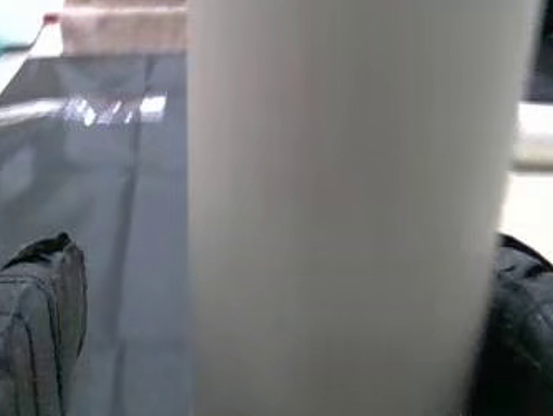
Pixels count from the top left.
Question: Can you see whether point (416,342) or point (120,212) is farther from the camera?
Answer: point (120,212)

Question: Which is closest to the camera between point (389,254) and point (158,300)?
Answer: point (389,254)

Question: How far apart are point (62,299) and point (389,254) in real space, point to point (m)?
Answer: 0.047 m

Question: How far off is point (343,290) from whoever took this picture (m)?
Answer: 0.070 m

Question: How far away from the viewer does point (343,380) sit (m)?
Answer: 0.074 m

